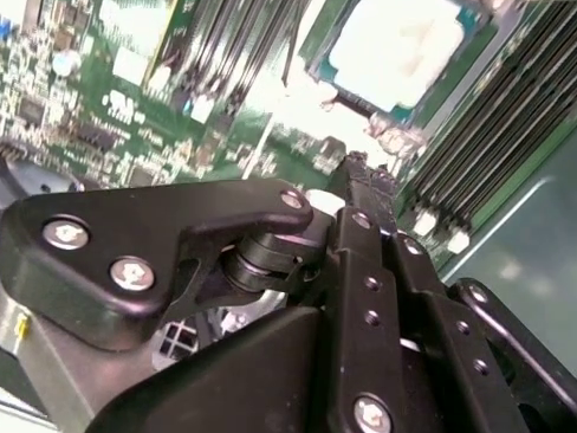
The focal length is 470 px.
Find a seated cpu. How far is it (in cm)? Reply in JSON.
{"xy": [399, 38], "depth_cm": 18.6}
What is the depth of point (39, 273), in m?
0.07
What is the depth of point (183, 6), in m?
0.17
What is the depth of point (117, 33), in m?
0.20
